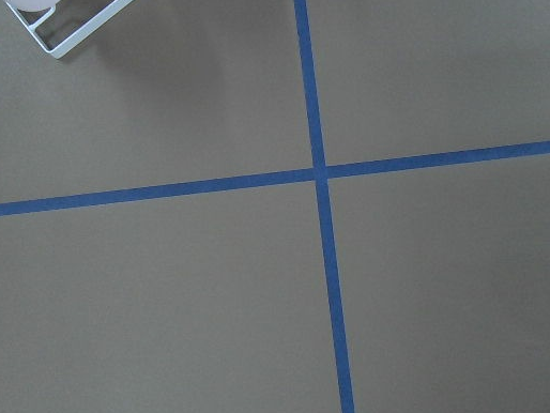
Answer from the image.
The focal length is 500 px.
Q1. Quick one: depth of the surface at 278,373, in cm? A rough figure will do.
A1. Maybe 39 cm.

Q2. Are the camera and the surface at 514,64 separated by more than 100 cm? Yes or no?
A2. No.

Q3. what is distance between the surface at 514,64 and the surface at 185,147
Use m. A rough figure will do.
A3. I'd say 0.27 m.

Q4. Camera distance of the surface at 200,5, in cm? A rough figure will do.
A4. Around 40 cm.

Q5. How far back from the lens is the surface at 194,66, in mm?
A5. Maybe 403 mm.

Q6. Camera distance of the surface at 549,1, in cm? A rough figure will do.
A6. The camera is 39 cm from the surface at 549,1.

